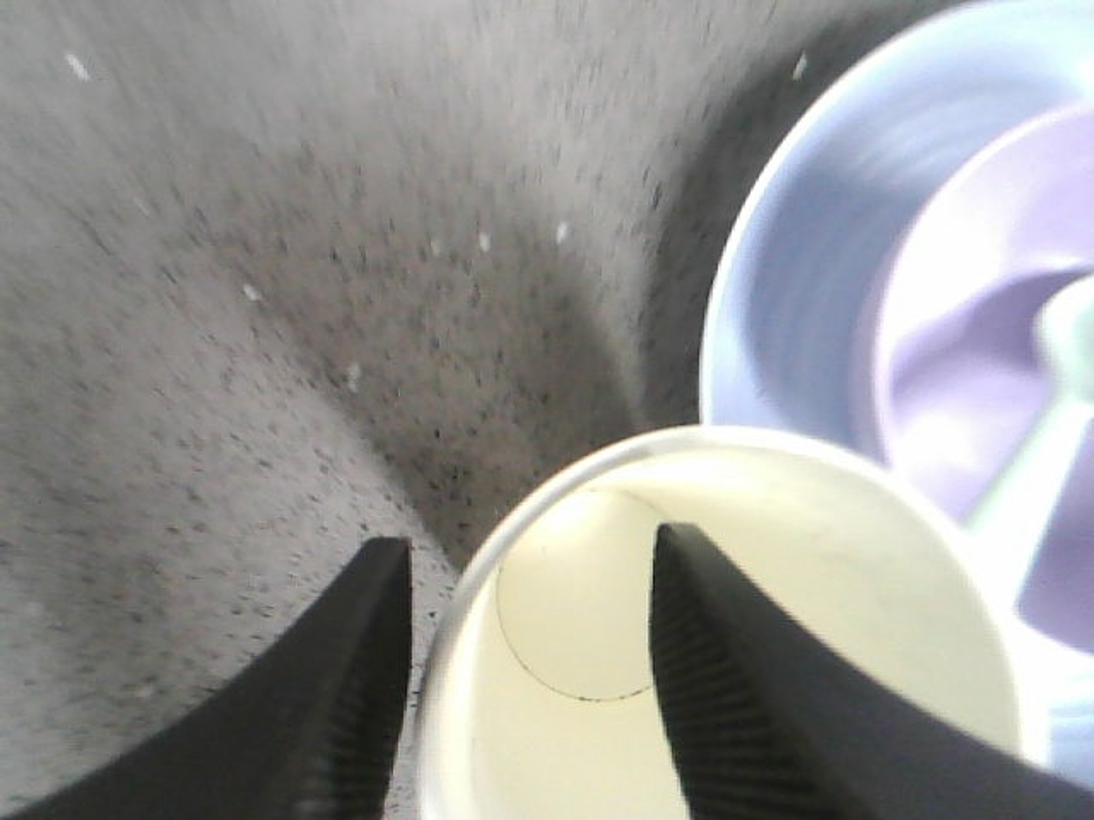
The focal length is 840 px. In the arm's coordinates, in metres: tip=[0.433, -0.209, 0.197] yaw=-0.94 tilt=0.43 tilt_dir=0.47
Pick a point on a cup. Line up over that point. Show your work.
Cup: pixel (537, 718)
Spot straight below the gripper: (488, 500)
Gap right in the picture ~ 0.012 m
Gap up in the picture ~ -0.052 m
Picture right, in the arm's axes = (cos(yaw), sin(yaw)) = (cos(-0.94), sin(-0.94)) = (0.590, -0.808)
Picture up, in the arm's axes = (-sin(yaw), cos(yaw)) = (0.808, 0.590)
Move = gap right * picture right + gap up * picture up = 0.012 * (0.590, -0.808) + (-0.052) * (0.808, 0.590) = (-0.035, -0.040) m
Goal = tip + move = (0.433, -0.209) + (-0.035, -0.040) = (0.398, -0.249) m
Distance to move = sqrt((-0.035)**2 + (-0.040)**2) = 0.053 m
Already lined up (within 0.02 m)? 0.053 >= 0.02, so no
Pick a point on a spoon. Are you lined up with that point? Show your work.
Spoon: pixel (1012, 516)
Spot straight below the gripper: (488, 500)
Gap right in the picture ~ 0.113 m
Gap up in the picture ~ 0.004 m
Picture right, in the arm's axes = (cos(yaw), sin(yaw)) = (cos(-0.94), sin(-0.94)) = (0.590, -0.808)
Picture up, in the arm's axes = (-sin(yaw), cos(yaw)) = (0.808, 0.590)
Move = gap right * picture right + gap up * picture up = 0.113 * (0.590, -0.808) + 0.004 * (0.808, 0.590) = (0.070, -0.089) m
Goal = tip + move = (0.433, -0.209) + (0.070, -0.089) = (0.503, -0.298) m
Distance to move = sqrt(0.070**2 + (-0.089)**2) = 0.113 m
Lined up (within 0.02 m)? 0.113 >= 0.02, so no
